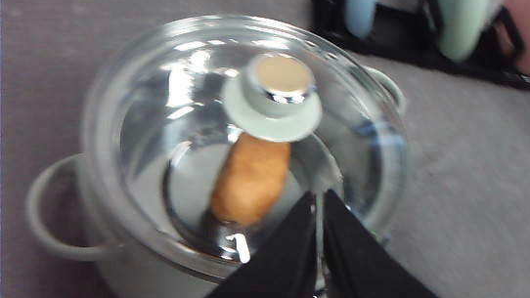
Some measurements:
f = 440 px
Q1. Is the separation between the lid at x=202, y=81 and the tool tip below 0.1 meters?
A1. no

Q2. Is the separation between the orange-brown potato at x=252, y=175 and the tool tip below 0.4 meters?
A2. yes

